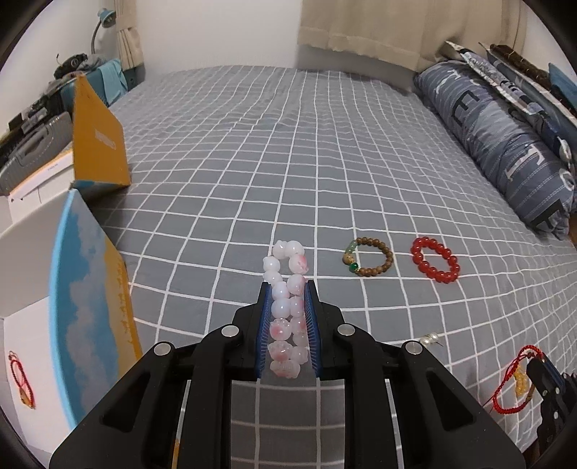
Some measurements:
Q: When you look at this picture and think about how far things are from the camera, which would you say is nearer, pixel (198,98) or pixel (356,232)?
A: Pixel (356,232)
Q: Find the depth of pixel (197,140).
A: ~16.6 inches
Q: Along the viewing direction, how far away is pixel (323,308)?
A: ~3.6 inches
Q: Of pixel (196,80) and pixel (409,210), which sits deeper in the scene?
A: Pixel (196,80)
